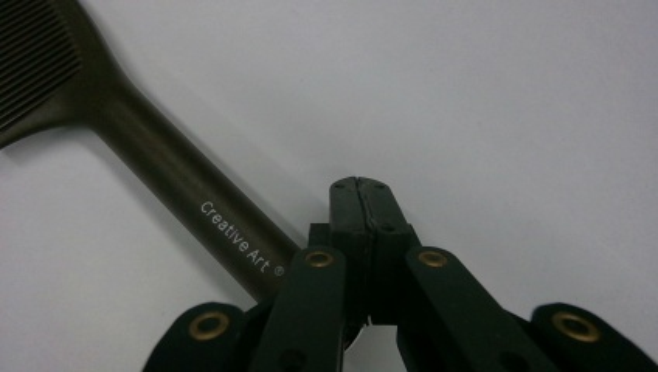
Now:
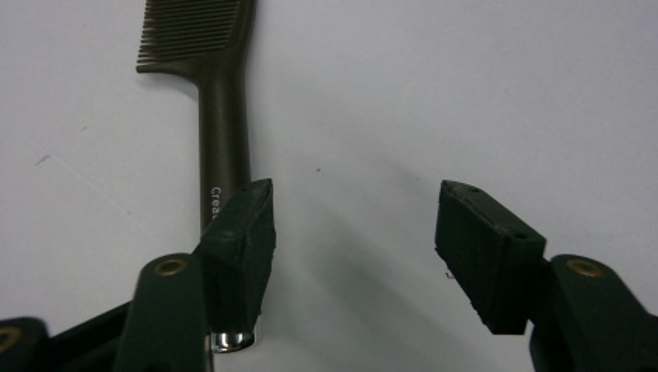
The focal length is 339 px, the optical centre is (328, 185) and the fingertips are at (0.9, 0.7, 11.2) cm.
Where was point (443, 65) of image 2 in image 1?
[407, 91]
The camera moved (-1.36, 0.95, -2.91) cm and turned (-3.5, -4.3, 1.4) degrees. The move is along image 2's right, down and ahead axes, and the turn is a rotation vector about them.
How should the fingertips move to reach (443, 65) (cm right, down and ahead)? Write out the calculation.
Match in image 1: (407, 91)
Lens distortion: small
Corrected for the turn = (407, 91) rotated by (3.5, 4.3, -1.4) degrees = (434, 64)
Shift in x = 434 - 443 = -9 px, too small to triangulate
Depth by eye ~ 16.6 cm
Right of the camera = (x - centre x) * depth / focal length = (443 - 328) * 16.6 / 339 = 5.6 cm
Down from the camera = (y - centre y) * depth / focal length = (65 - 185) * 16.6 / 339 = -5.9 cm
Offset = (right, down, depth) - fingertips = (5.6, -5.9, 16.6) - (0.9, 0.7, 11.2) = (4.7, -6.6, 5.4) cm
Between the fingers? no
